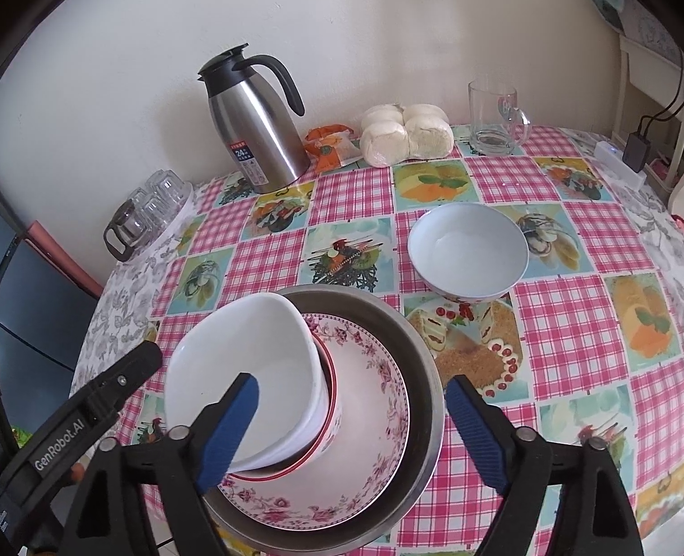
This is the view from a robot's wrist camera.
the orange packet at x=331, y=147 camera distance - 432 millimetres
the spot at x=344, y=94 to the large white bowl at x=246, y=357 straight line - 525 millimetres
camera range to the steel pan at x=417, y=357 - 186 millimetres
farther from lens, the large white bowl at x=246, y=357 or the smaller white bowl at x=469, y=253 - the smaller white bowl
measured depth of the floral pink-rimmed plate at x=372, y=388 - 205 millimetres
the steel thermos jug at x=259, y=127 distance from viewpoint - 391 millimetres
